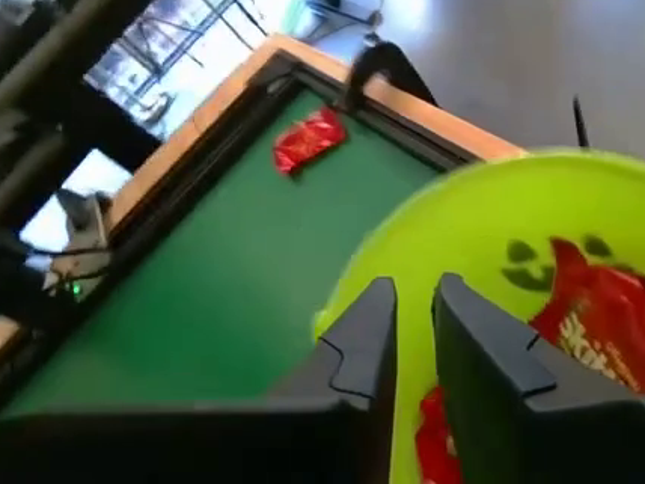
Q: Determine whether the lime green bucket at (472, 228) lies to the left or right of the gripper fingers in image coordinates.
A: Right.
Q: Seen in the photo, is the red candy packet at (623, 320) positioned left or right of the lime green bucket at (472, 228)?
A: Right.
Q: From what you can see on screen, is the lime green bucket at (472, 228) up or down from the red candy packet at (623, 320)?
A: Up.
